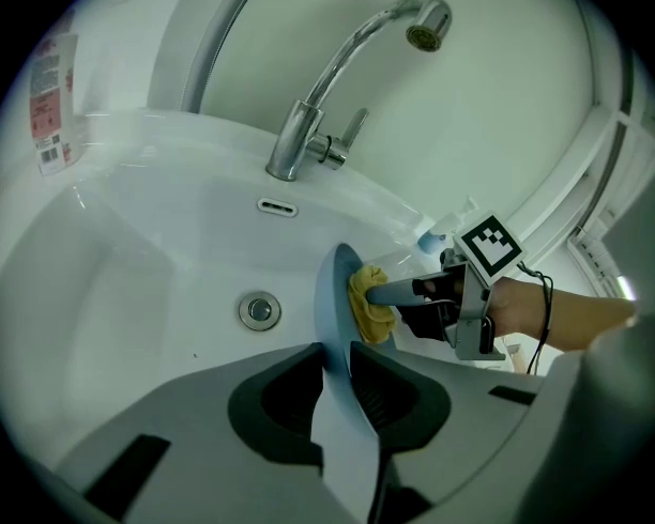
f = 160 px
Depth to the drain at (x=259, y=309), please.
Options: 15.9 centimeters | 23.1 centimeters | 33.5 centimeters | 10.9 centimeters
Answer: 23.1 centimeters
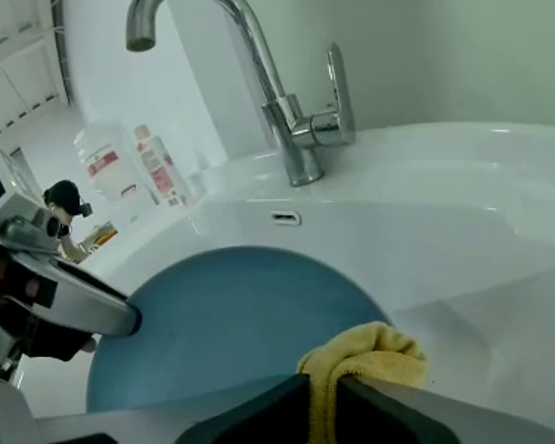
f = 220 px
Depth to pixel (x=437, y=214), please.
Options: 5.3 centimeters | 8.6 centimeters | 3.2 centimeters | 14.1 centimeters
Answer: 14.1 centimeters
